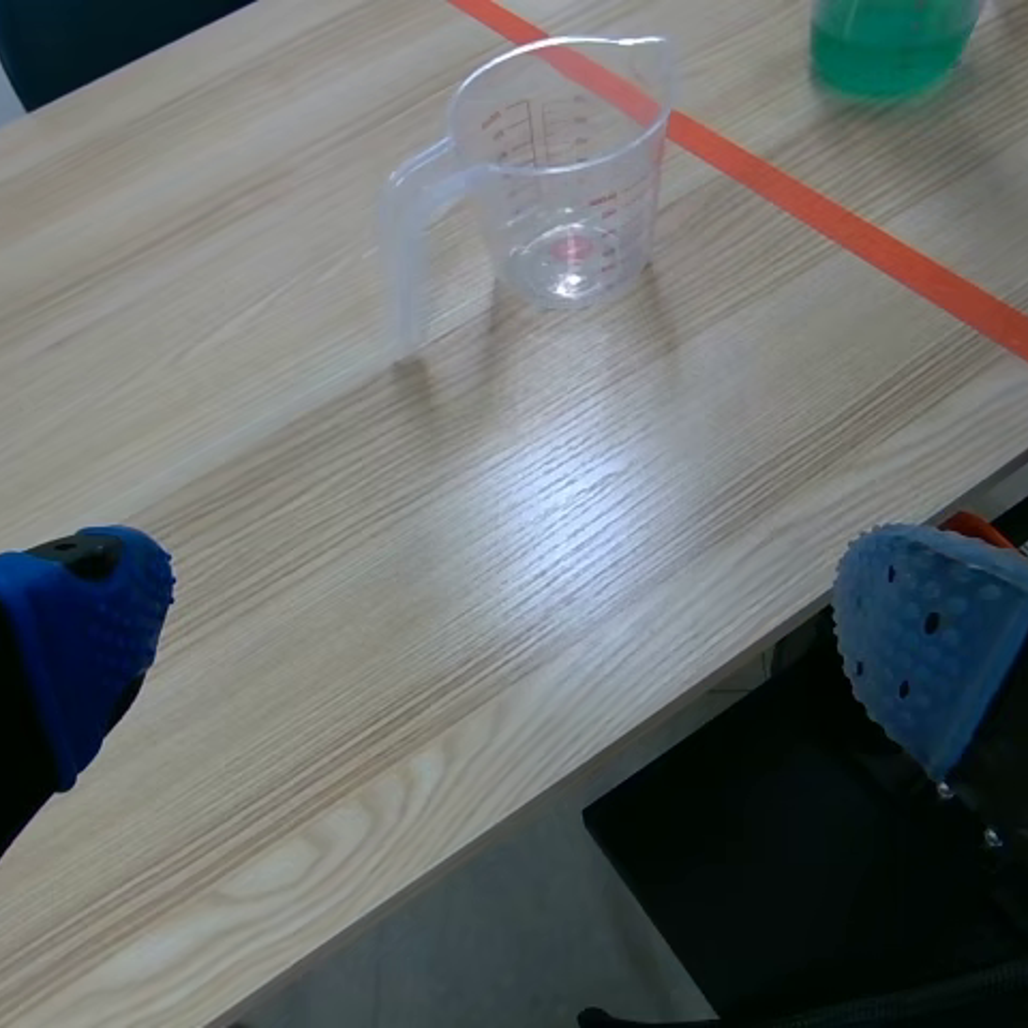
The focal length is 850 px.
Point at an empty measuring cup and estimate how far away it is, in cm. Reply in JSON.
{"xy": [560, 174], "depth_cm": 31.6}
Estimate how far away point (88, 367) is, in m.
0.43
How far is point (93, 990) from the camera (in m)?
0.27
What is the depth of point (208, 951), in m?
0.27
